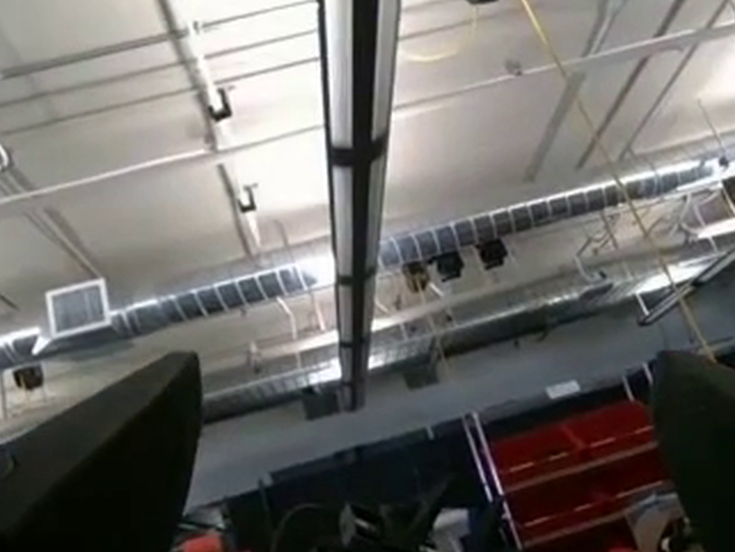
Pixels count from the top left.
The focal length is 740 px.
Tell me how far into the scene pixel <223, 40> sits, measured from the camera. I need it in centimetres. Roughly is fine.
That's 294 cm.

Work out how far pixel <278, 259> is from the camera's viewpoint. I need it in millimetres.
Looks like 4468 mm.

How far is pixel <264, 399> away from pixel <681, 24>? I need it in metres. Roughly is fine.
~3.59 m

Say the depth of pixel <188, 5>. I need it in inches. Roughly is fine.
I'd say 107 in.

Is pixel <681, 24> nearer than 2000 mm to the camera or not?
No.

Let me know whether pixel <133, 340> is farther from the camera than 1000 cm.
No.

